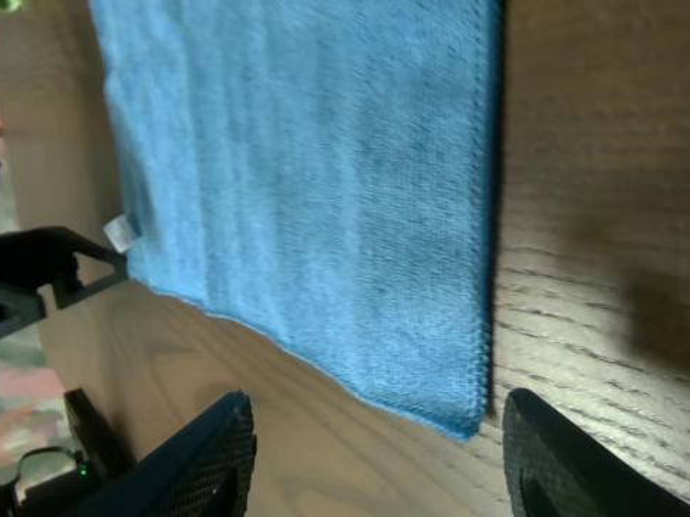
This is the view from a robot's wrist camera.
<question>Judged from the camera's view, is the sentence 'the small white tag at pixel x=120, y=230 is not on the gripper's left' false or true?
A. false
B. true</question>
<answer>A. false</answer>
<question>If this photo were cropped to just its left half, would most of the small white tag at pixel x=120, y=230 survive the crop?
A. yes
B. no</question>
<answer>A. yes</answer>
